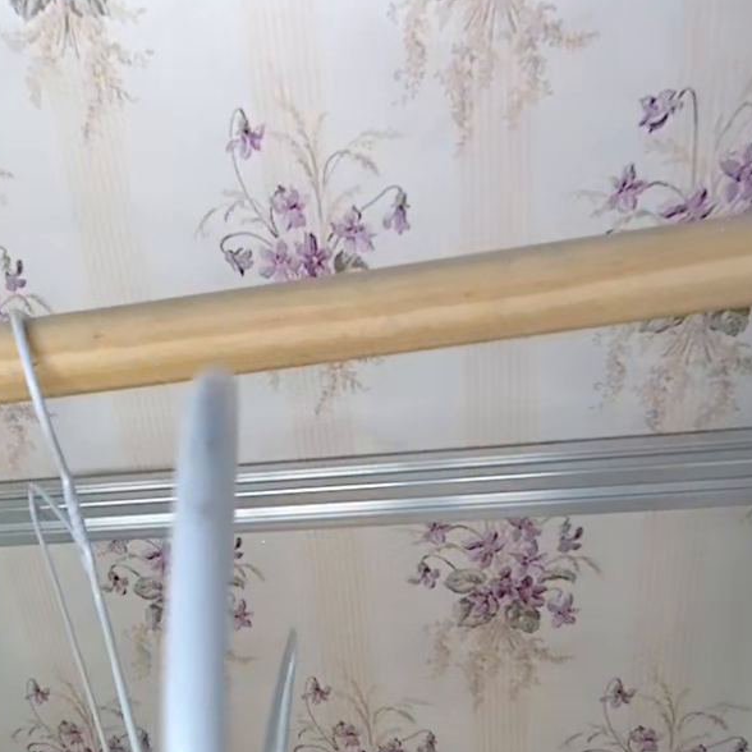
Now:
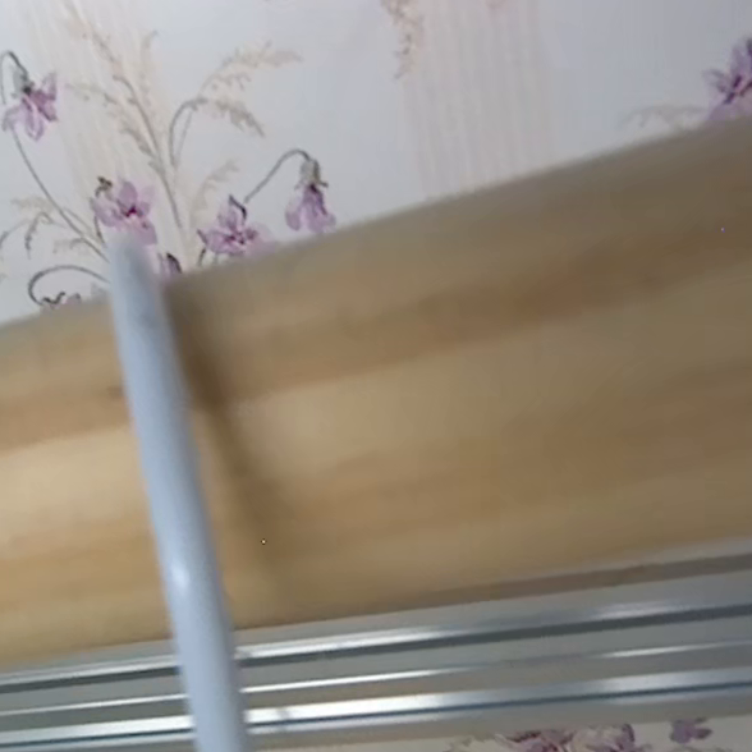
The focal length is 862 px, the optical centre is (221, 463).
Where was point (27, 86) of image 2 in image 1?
[246, 129]
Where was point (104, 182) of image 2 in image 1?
[280, 188]
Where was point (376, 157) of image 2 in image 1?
[437, 195]
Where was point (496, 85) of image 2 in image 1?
[506, 167]
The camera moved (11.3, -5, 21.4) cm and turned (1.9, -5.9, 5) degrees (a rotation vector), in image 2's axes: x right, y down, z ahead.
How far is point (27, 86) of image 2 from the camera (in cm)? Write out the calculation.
Same point in image 1: (246, 129)
Lens distortion: small, but non-square pixels can throw off triangulation
Depth ≈ 27.8 cm
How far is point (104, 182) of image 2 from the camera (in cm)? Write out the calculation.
Same point in image 1: (280, 188)
Lens distortion: small, but non-square pixels can throw off triangulation
Depth ≈ 28.7 cm
